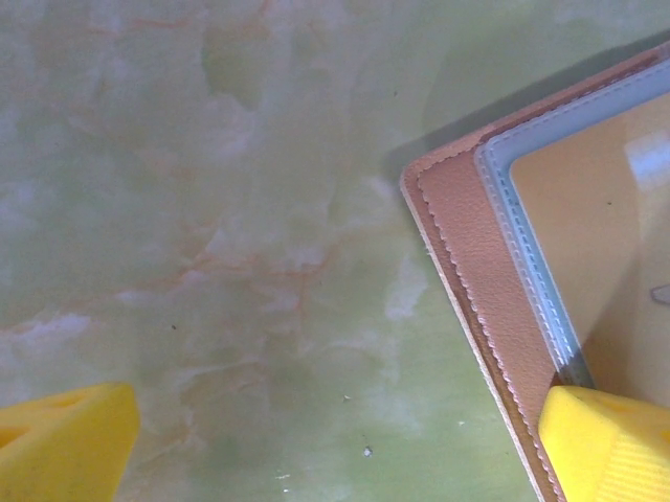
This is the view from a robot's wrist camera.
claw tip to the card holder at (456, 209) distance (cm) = 4.7
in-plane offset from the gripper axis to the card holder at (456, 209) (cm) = right by 2.6, then up by 3.5
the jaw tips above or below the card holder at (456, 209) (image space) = below
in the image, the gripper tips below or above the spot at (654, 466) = above
